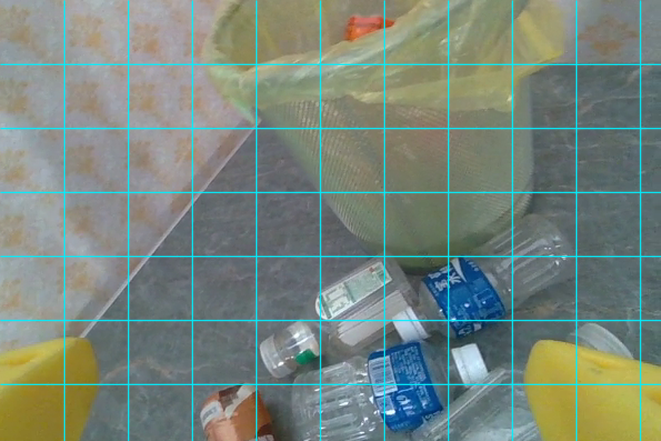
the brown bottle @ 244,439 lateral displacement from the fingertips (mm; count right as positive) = -56
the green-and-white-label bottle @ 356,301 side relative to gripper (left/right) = right
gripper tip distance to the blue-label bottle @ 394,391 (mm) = 275
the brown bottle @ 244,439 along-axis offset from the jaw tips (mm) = 173
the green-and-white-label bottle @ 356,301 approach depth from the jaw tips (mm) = 252
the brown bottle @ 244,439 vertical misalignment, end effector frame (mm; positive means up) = -277
